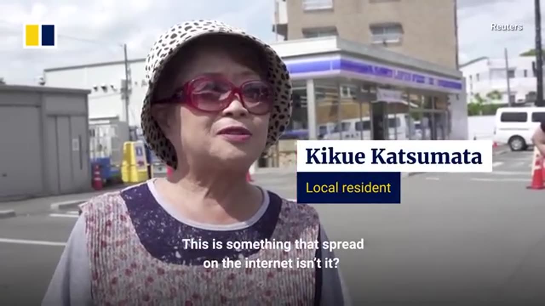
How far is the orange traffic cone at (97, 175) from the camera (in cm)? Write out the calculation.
Edge pixels: (97, 164), (97, 190)
Physical span ~ 35.1 cm
Span in pixels = 190 - 164 = 26 px
Focal length ~ 780 px
Depth = focal length * physical span / span in pixels = 780 * 35.1 / 26 = 1053.0 cm
